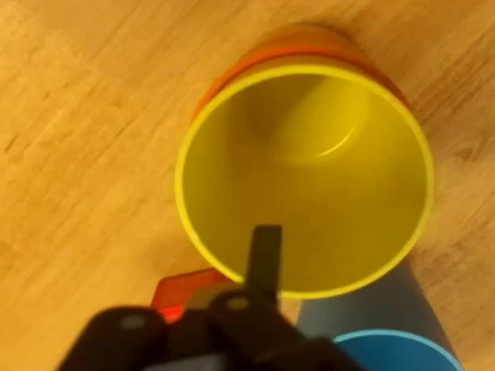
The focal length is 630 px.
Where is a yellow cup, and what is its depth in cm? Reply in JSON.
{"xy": [304, 154], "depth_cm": 28.6}
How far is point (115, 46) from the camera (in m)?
0.28
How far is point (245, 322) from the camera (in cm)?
11.5
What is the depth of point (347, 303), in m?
0.27
